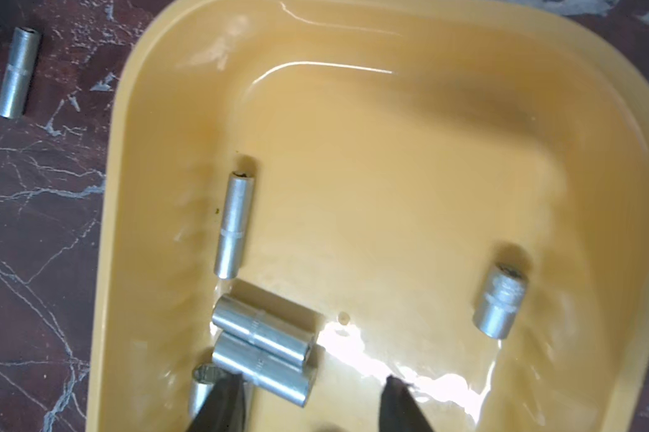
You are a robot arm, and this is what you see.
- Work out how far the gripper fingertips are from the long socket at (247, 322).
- 10.5 centimetres
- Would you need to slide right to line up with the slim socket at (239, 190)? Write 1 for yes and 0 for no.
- 0
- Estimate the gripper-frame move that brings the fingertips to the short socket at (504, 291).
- right: 7.5 centimetres, down: 2.6 centimetres and forward: 6.1 centimetres
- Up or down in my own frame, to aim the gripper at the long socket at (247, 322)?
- down
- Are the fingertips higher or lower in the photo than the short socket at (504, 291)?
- lower
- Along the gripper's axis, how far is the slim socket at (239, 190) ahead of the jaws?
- 10.3 centimetres
